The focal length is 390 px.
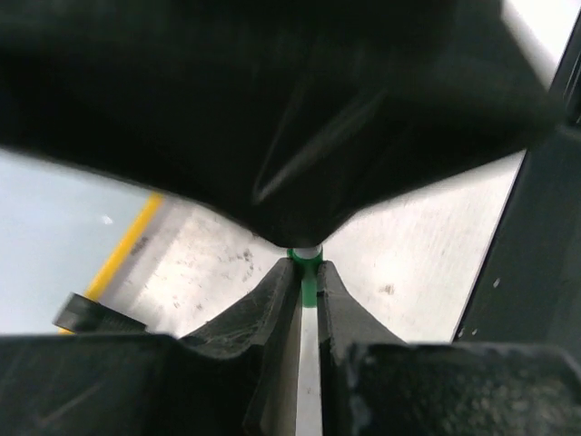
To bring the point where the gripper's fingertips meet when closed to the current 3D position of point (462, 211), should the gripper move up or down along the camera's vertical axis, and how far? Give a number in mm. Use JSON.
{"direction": "up", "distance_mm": 23}

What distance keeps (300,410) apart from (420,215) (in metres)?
0.113

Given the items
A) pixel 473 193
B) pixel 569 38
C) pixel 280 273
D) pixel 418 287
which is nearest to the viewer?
pixel 280 273

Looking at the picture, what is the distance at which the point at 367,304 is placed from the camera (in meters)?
0.187

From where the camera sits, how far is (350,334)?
0.077 metres

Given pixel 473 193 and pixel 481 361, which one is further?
pixel 473 193

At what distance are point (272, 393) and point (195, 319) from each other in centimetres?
12.5

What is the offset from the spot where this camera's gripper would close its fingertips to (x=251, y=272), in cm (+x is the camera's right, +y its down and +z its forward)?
(-2.5, 0.8, 4.6)

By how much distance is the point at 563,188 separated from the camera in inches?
8.23

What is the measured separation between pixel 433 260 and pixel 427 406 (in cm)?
17.7

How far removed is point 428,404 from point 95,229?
20.8cm

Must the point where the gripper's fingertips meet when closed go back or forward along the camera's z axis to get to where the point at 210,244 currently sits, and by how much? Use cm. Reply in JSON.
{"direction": "forward", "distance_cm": 5.3}

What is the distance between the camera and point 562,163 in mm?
216

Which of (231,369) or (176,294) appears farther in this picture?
(176,294)

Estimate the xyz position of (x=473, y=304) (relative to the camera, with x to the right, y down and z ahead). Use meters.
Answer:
(0.090, 0.042, 0.185)

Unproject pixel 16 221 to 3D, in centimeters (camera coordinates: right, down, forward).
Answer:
(-14.0, 0.2, 21.1)

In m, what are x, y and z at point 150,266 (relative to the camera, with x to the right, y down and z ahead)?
(-0.069, 0.024, 0.198)

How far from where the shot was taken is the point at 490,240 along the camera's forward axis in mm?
198

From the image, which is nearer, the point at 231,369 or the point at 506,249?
the point at 231,369

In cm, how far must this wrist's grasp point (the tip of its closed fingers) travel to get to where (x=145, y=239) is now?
9.7

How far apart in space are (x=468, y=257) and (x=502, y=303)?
0.027 m

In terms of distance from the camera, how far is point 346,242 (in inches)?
7.89

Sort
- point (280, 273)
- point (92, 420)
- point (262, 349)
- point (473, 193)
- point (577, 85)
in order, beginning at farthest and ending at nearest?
point (577, 85), point (473, 193), point (280, 273), point (262, 349), point (92, 420)

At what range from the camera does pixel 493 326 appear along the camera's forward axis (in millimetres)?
180

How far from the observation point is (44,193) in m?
0.217

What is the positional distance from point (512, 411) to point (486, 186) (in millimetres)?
208

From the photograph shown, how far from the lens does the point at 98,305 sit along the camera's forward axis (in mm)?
157
